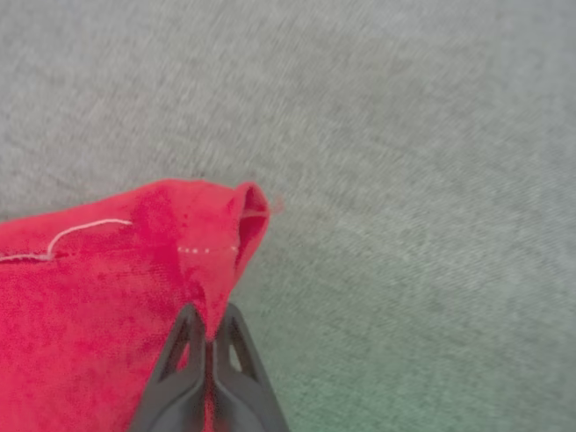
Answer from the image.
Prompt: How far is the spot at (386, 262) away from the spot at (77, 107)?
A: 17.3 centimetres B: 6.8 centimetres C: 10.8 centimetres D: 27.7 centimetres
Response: C

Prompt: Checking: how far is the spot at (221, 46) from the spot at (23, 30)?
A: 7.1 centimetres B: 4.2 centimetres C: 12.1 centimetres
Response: A

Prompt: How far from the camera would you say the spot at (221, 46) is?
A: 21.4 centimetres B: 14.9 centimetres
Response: B

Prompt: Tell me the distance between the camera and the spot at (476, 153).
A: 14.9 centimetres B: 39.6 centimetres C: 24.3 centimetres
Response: A

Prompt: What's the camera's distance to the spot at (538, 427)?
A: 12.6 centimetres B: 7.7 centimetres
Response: A

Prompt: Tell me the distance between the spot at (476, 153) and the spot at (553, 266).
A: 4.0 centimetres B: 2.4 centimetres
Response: A

